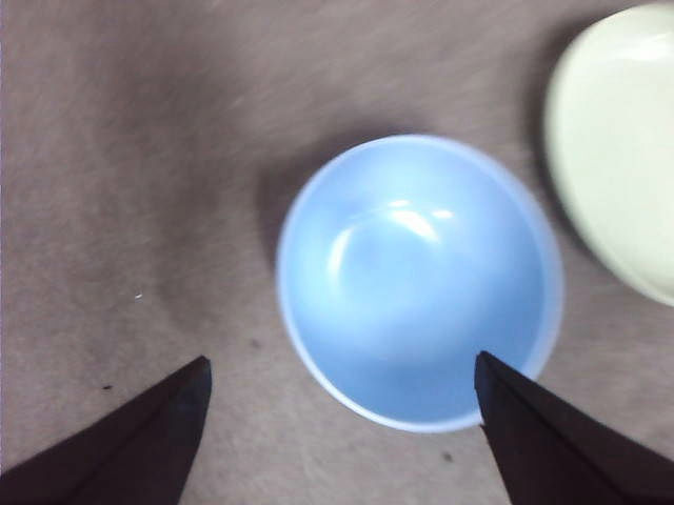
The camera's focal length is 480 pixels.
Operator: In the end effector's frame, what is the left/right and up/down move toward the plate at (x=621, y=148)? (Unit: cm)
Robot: right: 17.9, up: 2.5
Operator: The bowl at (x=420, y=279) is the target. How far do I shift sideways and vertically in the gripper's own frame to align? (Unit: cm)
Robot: right: 4.2, down: 3.7
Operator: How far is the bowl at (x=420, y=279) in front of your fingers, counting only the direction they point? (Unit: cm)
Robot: 14.2
